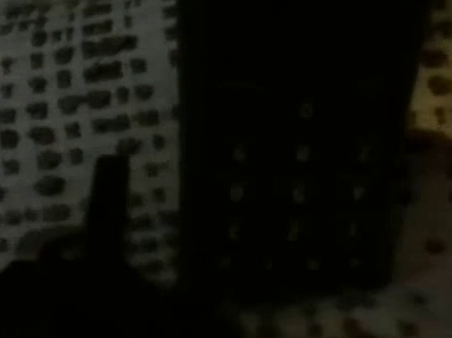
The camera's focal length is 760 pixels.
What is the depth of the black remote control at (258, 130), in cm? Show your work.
Real size ~ 4.7 cm
Opposite edges: (180, 130), (404, 130)
Size in the image = 404 - 180 = 224 px
Distance = focal length * real size / size in the image = 760 * 4.7 / 224 = 15.9 cm
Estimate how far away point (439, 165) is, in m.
0.17
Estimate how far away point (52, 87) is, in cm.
18.7
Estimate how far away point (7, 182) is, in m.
0.18
